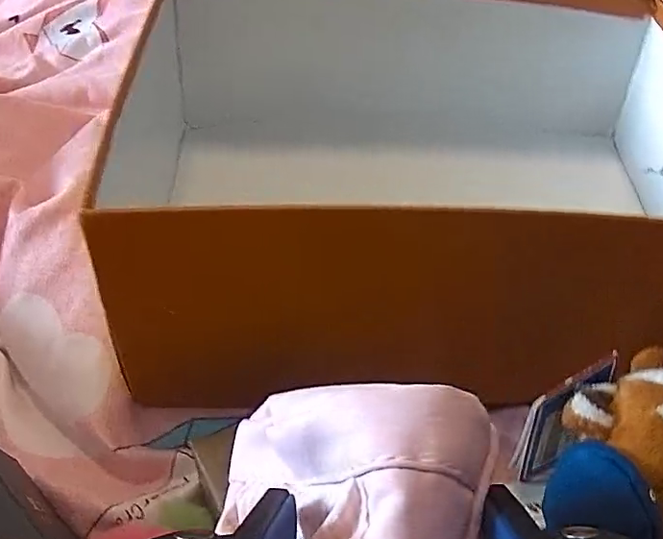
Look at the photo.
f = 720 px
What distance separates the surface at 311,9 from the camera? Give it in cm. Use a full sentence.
The surface at 311,9 has a depth from the camera of 40.2 cm.
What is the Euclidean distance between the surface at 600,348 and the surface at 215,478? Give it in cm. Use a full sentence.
In the real scene, the surface at 600,348 and the surface at 215,478 are separated by 17.1 cm, point to point.
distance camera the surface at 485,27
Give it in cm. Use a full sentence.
Along the camera's viewing axis, the surface at 485,27 is 41.1 cm out.
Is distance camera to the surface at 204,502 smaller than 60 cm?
Yes
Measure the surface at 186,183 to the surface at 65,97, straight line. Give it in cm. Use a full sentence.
From the surface at 186,183 to the surface at 65,97 it is 12.9 cm.
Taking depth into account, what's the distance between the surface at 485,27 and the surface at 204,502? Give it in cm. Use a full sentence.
Measured in 3D, the distance from the surface at 485,27 to the surface at 204,502 is 31.3 cm.
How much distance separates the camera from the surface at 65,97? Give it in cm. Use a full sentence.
From the look of it, the surface at 65,97 is 46.8 cm from the camera.
